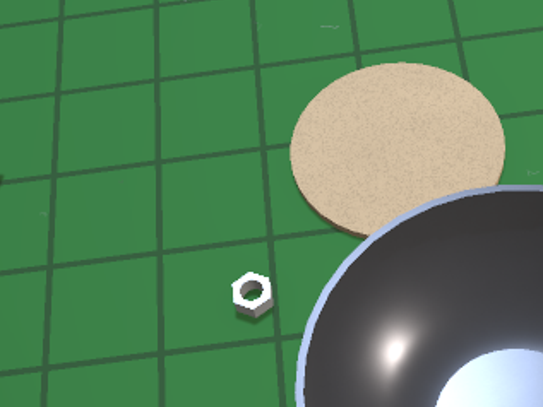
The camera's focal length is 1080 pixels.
Prompt: Let me know whether the bowl at <533, 401> is farther from the camera than 20 cm.
Response: Yep

Prompt: How far are the coaster at <393, 144> and the bowl at <533, 401> from each other?
Response: Close to 14.0 cm.

Prompt: Which sits in front relative to the camera, pixel <391, 72> or pixel <514, 404>?
Response: That's pixel <514, 404>.

Prompt: how far is it the nut at <247, 286> to pixel <453, 269>
Response: Looks like 9.1 cm.

Prompt: From where this photo was taken, how far away is the nut at <247, 286>?
Response: Approximately 47.0 cm.

Prompt: How much farther from the camera is pixel <369, 115> than pixel <451, 392>?
Response: My estimate is 8.1 cm.

Prompt: Which is the far one, pixel <280, 306> or pixel <120, 58>?
Response: The more distant is pixel <120, 58>.

Prompt: The coaster at <393, 144> closer than 70 cm to the lens?
Response: Yep

